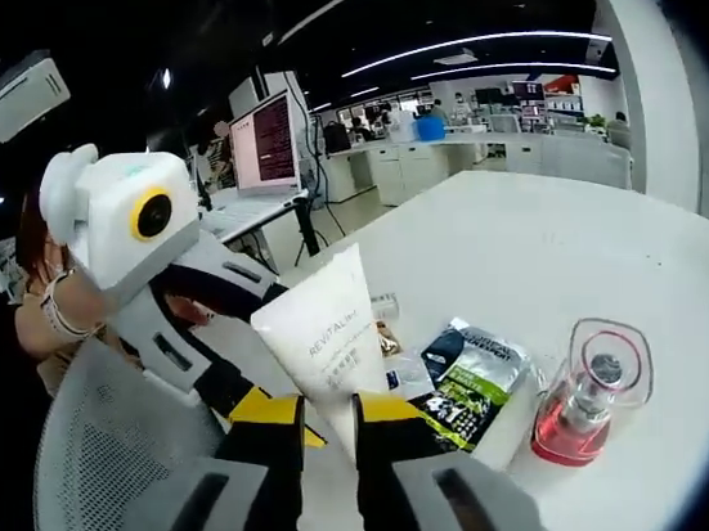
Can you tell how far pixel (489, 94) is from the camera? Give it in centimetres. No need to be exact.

376 centimetres

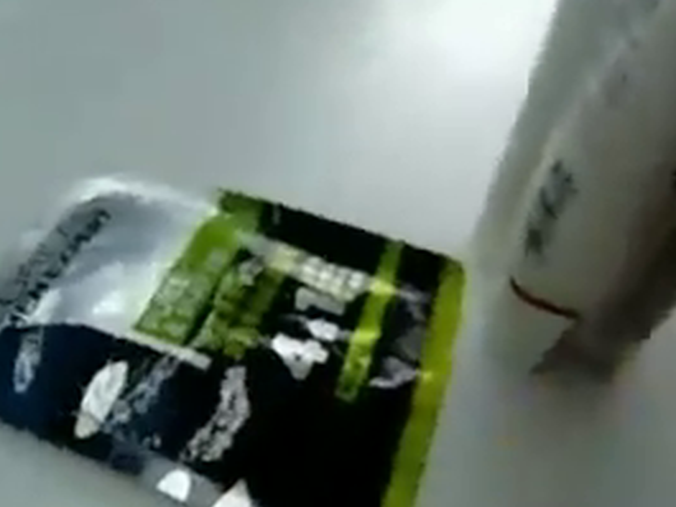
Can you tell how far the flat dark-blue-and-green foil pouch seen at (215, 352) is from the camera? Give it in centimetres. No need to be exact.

15 centimetres

